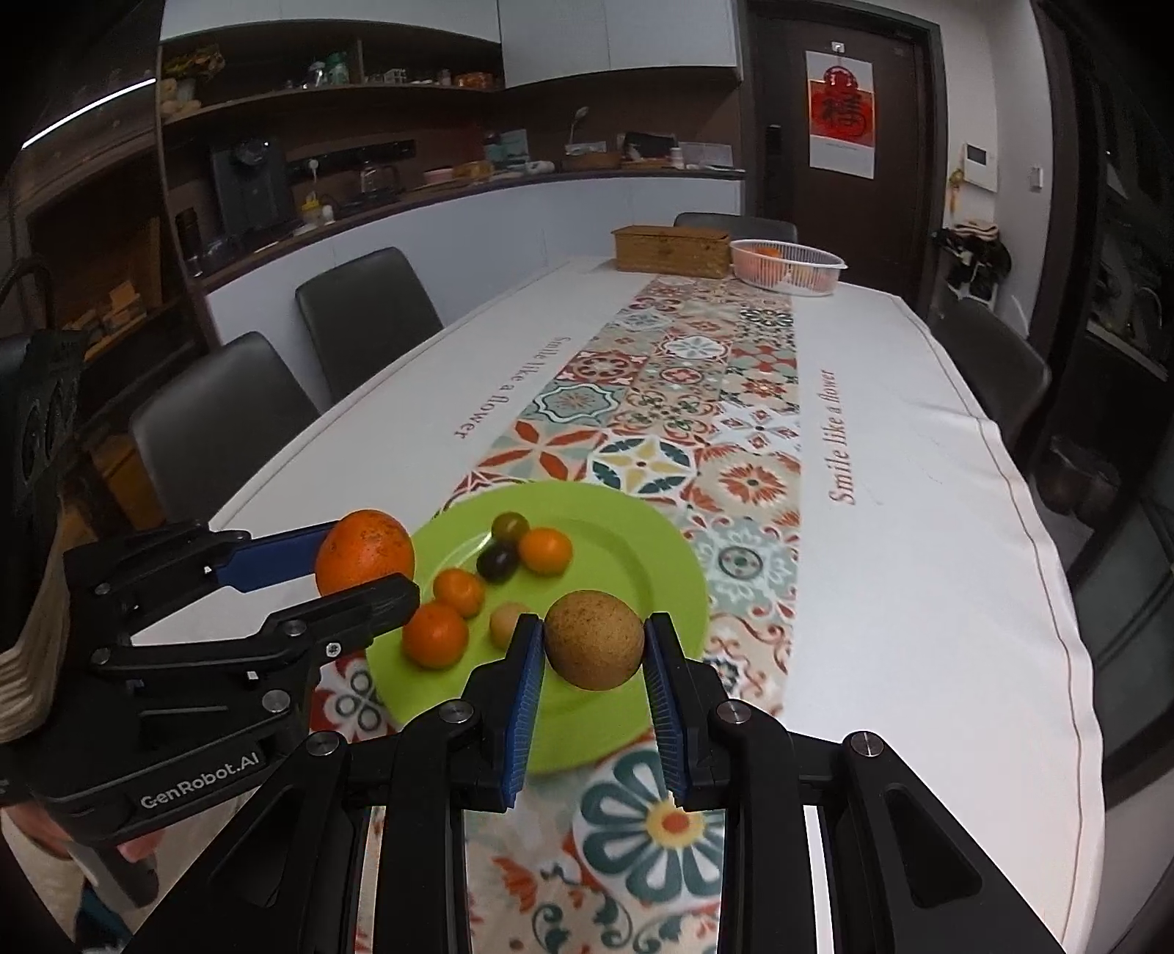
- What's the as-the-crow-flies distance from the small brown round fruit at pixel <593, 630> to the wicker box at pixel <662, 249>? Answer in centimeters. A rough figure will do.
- About 99 cm.
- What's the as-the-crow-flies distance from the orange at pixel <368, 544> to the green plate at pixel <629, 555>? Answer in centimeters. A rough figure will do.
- About 19 cm.
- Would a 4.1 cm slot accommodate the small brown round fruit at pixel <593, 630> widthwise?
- Yes
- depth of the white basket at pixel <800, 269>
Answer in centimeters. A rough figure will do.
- 77 cm.
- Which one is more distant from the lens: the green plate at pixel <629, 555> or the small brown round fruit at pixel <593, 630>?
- That's the green plate.
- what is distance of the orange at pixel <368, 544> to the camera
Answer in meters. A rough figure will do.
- Close to 0.14 m.
